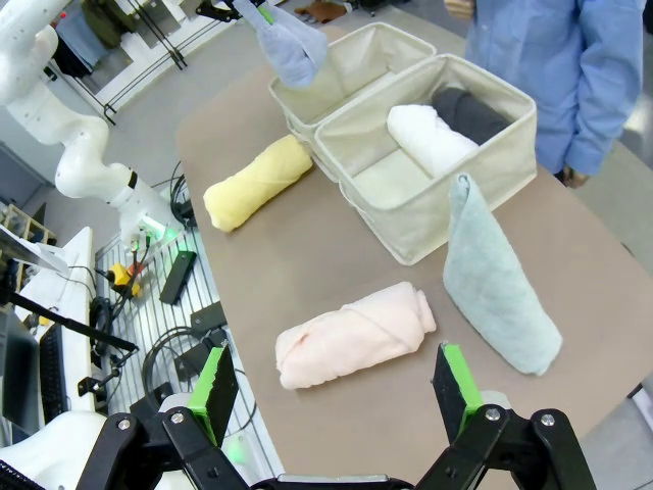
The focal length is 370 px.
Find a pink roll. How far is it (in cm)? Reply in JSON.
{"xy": [378, 329], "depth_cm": 44.4}
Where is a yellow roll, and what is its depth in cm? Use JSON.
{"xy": [232, 199], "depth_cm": 67.2}
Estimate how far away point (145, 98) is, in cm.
361.9
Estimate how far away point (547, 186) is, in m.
0.514
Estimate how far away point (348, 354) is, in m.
0.454
